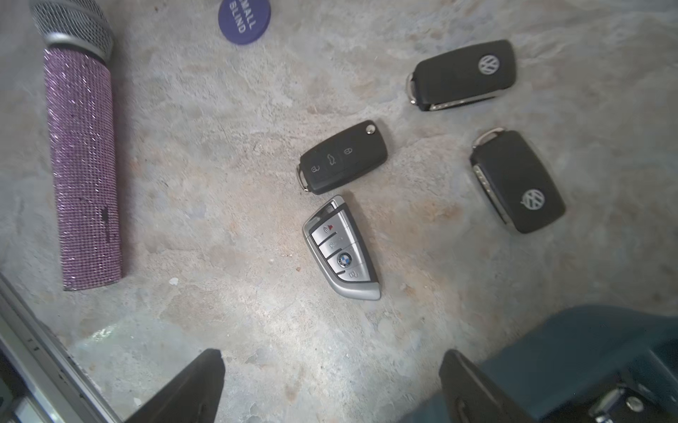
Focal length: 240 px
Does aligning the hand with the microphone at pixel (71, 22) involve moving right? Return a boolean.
False

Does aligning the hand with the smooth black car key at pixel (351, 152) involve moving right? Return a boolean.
True

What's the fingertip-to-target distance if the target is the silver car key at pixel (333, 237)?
Roughly 3.8 inches.

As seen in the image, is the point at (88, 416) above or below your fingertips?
The point at (88, 416) appears below the fingertips in the image.

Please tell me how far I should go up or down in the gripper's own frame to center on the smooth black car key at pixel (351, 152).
Shift 2.1 inches up.

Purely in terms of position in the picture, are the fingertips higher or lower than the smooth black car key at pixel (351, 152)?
In the picture, the fingertips appear lower than the smooth black car key at pixel (351, 152).

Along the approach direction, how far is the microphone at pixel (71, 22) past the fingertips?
The microphone at pixel (71, 22): 7.6 inches.

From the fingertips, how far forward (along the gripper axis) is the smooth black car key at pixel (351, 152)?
4.8 inches or so.

